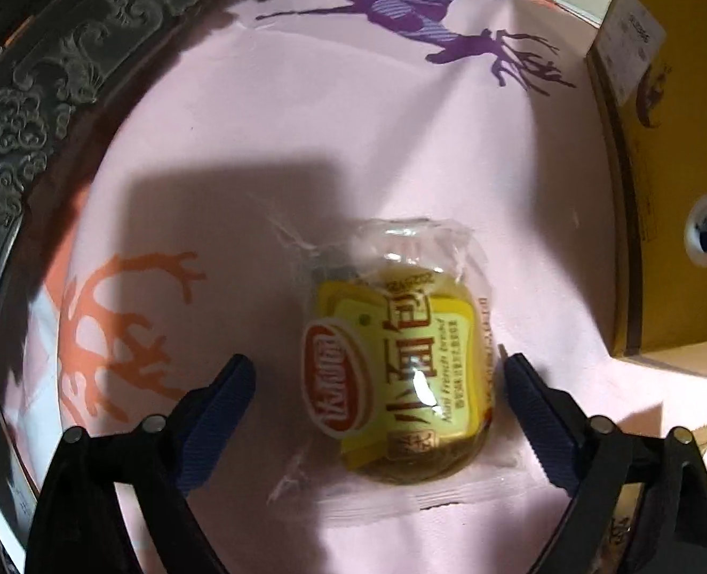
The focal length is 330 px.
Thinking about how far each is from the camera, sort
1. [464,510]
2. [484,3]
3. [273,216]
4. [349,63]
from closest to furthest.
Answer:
1. [464,510]
2. [273,216]
3. [349,63]
4. [484,3]

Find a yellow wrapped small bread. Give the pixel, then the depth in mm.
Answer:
[404,374], 76 mm

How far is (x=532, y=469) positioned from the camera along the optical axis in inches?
3.93

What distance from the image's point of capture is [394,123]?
14.4 centimetres

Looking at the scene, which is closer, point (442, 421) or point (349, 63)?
point (442, 421)

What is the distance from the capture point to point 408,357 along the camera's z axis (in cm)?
7.6

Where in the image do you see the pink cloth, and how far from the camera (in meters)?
(270,151), 0.144 meters

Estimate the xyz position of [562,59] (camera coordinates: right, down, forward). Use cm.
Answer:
(14.8, -16.3, 15.7)

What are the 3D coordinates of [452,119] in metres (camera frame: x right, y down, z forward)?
(0.048, -0.082, 0.141)

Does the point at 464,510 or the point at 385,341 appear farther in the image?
the point at 464,510

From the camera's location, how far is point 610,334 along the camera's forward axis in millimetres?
110

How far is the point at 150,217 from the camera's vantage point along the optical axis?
132 millimetres

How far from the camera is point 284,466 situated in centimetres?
10.8

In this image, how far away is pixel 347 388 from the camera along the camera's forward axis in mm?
77

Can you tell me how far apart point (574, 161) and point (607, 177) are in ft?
0.075

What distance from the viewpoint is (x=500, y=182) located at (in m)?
0.131

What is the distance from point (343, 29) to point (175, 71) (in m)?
0.115

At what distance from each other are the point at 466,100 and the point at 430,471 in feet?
0.543

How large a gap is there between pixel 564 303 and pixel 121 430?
0.196 m
